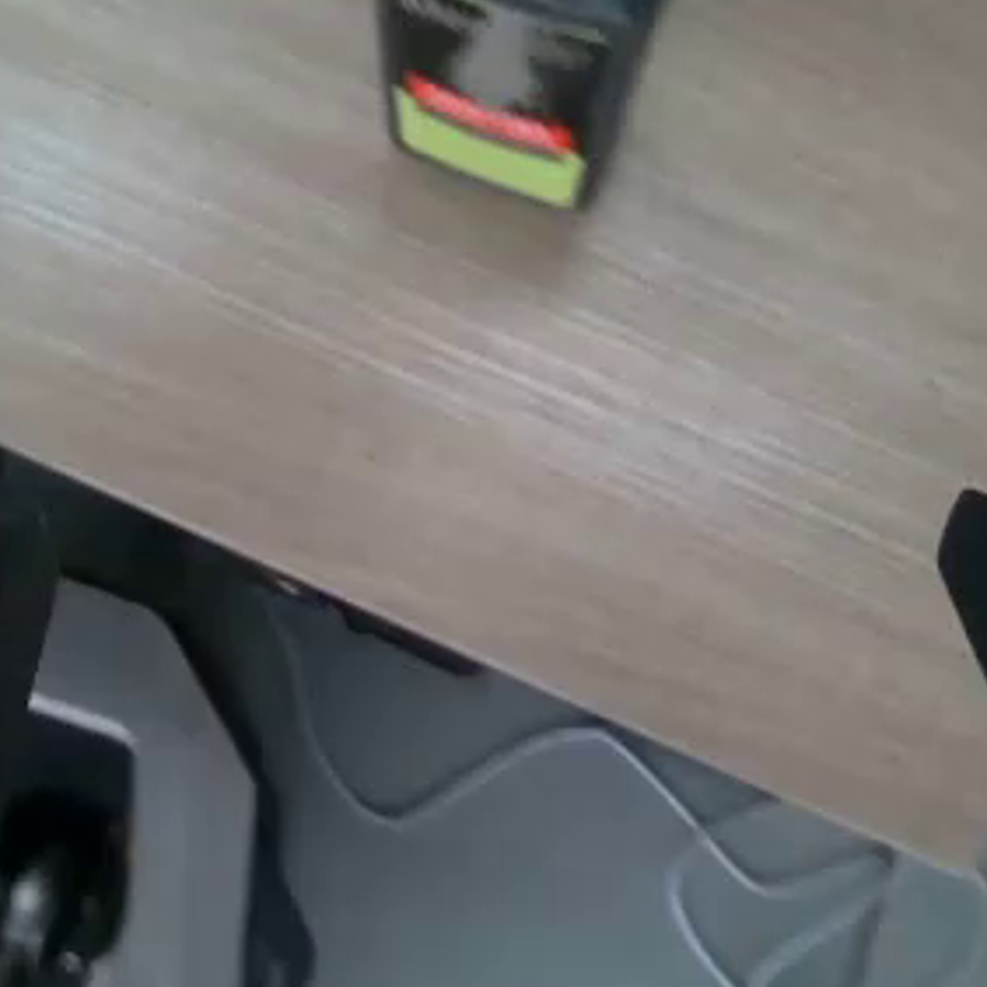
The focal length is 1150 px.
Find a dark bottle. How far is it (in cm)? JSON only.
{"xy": [505, 57], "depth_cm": 26.5}
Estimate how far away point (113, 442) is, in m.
0.34
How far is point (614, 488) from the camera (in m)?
0.34
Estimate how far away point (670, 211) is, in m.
0.34
